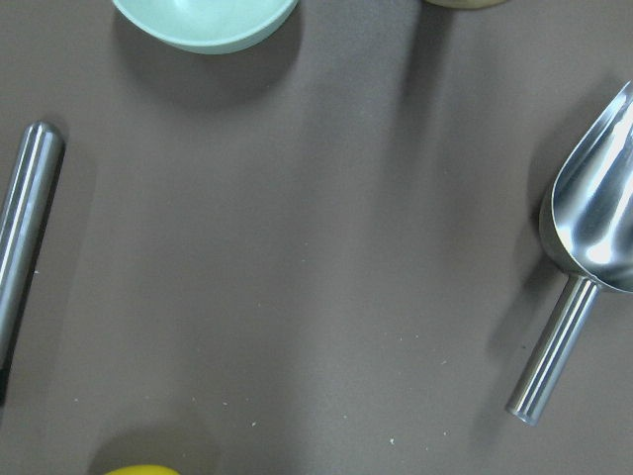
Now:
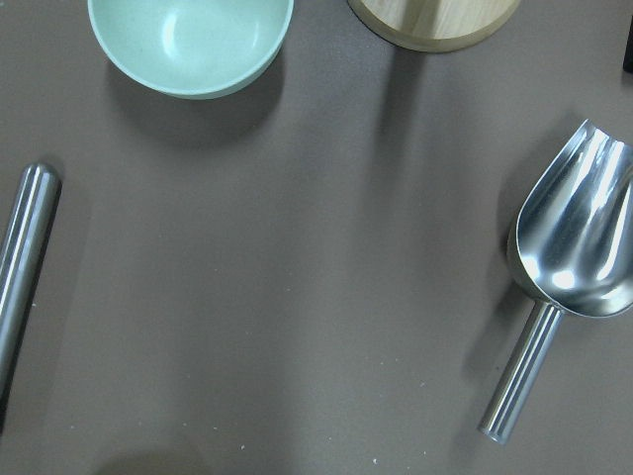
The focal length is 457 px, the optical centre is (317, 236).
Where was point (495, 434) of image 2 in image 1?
[524, 415]
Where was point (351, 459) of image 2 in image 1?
[367, 439]
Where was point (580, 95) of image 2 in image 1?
[620, 57]
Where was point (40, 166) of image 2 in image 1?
[42, 125]
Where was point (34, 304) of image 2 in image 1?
[36, 271]
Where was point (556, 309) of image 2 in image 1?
[593, 283]
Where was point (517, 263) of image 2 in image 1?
[551, 234]
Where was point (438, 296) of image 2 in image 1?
[463, 270]
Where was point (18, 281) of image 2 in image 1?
[19, 246]
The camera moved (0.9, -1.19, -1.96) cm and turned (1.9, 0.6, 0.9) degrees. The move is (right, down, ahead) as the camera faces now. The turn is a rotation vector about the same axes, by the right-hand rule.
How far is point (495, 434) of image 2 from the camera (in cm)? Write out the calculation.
In image 1: (524, 415)
Lens distortion: small
With the camera's turn undone = (524, 415) rotated by (-1.9, -0.6, -0.9) degrees = (524, 429)
Parallax in x = 524 - 495 = 29 px
Pixels from centre = 524 - 317 = 207 px
Depth = (focal length * move right - pixels from centre * move ahead) / parallax = (457 * 0.9 - 207 * (-1.96)) / 29 = (411.3 - (-405.72)) / 29 = 817.02 / 29 = 28.2 cm
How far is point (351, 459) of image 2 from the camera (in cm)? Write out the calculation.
In image 1: (367, 439)
Lens distortion: small
With the camera's turn undone = (367, 439) rotated by (-1.9, -0.6, -0.9) degrees = (366, 456)
Parallax in x = 366 - 351 = 15 px
Pixels from centre = 366 - 317 = 49 px
Depth = (focal length * move right - pixels from centre * move ahead) / parallax = (457 * 0.9 - 49 * (-1.96)) / 15 = (411.3 - (-96.04)) / 15 = 507.34 / 15 = 33.8 cm
